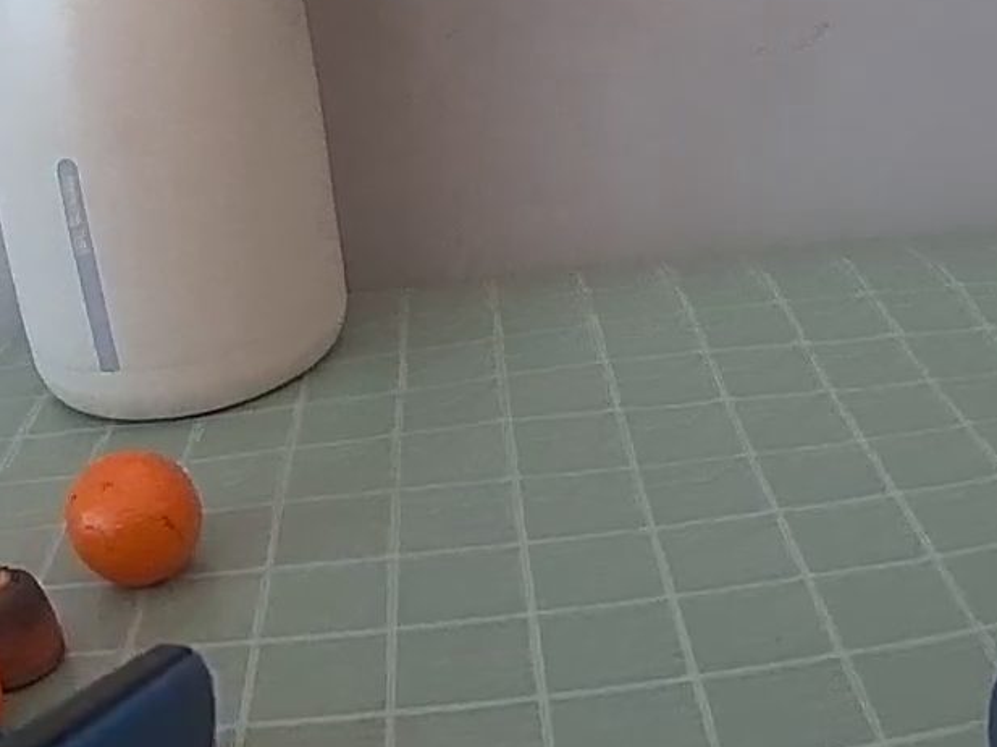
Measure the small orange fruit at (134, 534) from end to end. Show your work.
Actual size ≈ 3.8 cm
Edge pixels: (134, 451), (134, 586)
Size in the image = 586 - 451 = 135 px
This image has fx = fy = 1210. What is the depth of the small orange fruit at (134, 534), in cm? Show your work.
Depth = focal length × actual size / size in the image = 1210 × 3.8 / 135 = 34.1 cm
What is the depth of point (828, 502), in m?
0.353
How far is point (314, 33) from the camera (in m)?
0.491
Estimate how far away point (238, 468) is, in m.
0.390
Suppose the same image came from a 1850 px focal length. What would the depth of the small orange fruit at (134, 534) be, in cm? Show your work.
Depth = focal length × actual size / size in the image = 1850 × 3.8 / 135 = 52.1 cm
